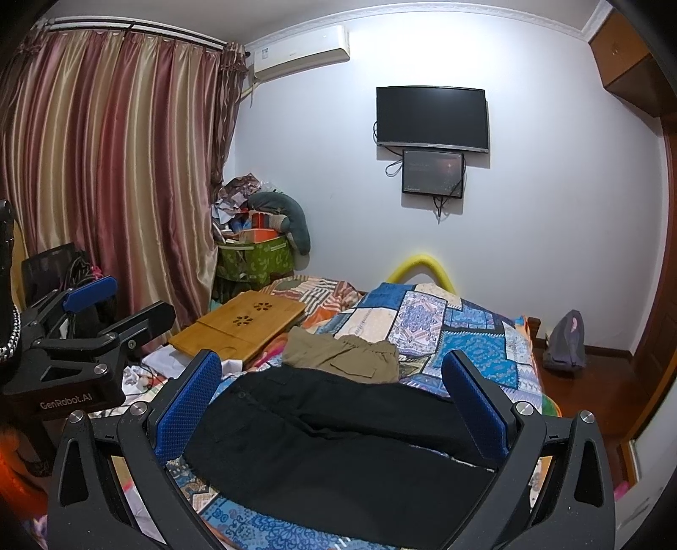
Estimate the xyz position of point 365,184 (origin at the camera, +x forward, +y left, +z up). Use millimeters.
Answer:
(1726, -248, 675)

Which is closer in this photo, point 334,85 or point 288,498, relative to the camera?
point 288,498

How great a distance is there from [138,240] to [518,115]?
2554 mm

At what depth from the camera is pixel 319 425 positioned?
0.422 metres

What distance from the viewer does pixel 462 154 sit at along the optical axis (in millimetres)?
1317

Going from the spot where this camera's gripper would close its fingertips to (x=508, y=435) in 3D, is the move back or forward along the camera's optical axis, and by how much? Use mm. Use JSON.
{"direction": "back", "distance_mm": 73}

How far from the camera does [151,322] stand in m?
0.123

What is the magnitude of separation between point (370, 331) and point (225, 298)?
1.641 m

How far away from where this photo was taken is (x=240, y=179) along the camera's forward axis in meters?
2.038

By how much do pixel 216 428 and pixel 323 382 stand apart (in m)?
0.269

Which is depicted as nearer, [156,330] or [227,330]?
[156,330]

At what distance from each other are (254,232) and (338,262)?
67.7cm

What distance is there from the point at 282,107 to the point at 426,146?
1.231 m

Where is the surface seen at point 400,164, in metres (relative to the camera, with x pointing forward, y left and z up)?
(1.573, -0.471, 0.776)

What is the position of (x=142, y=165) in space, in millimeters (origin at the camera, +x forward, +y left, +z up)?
(1259, 1231, 755)

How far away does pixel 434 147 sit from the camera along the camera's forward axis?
1384mm

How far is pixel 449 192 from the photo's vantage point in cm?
142.5

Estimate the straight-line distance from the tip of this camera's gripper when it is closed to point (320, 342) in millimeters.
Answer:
641

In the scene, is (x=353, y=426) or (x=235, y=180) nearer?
(x=353, y=426)

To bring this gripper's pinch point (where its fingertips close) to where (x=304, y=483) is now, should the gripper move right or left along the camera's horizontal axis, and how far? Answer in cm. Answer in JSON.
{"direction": "left", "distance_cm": 3.9}

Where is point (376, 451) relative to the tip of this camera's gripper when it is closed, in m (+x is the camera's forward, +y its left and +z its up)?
(0.225, -0.074, -0.241)

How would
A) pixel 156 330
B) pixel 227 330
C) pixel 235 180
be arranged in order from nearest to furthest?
pixel 156 330, pixel 227 330, pixel 235 180

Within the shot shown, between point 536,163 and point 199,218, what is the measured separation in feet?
7.780

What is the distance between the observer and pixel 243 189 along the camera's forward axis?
198.4cm

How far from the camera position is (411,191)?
1.536 meters

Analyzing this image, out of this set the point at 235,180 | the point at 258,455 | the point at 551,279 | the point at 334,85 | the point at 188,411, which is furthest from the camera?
the point at 235,180

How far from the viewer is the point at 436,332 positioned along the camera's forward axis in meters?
0.811
